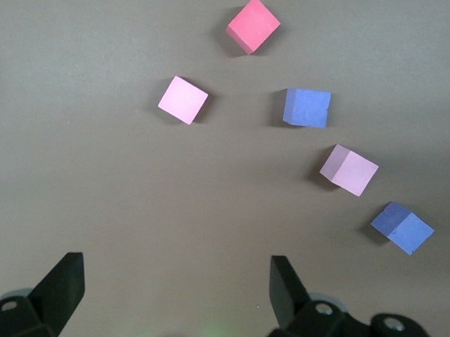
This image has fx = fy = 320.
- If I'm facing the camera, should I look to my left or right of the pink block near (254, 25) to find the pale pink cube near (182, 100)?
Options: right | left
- right
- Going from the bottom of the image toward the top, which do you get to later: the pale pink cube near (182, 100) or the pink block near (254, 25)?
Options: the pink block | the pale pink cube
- the pink block
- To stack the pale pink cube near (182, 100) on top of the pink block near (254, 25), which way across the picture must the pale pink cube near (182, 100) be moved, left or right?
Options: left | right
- right
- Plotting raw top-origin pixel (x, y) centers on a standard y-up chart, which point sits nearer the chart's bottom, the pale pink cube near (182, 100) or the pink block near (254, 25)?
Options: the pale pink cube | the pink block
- the pink block
